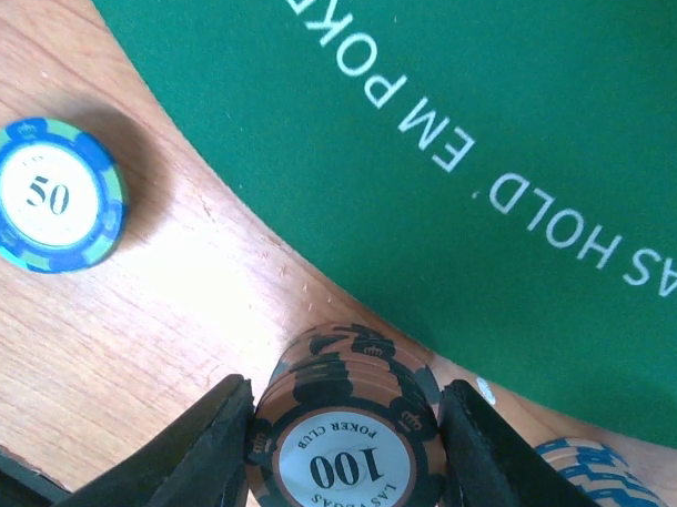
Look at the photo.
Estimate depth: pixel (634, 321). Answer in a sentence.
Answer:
Pixel (634, 321) sits about 4.7in away.
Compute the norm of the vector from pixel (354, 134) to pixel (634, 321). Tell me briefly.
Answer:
Just about 3.7in.
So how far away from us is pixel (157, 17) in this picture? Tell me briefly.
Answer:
Looks like 4.4in.
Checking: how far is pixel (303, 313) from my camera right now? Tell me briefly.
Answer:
About 5.1in.
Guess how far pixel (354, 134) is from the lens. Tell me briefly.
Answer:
4.5in from the camera.
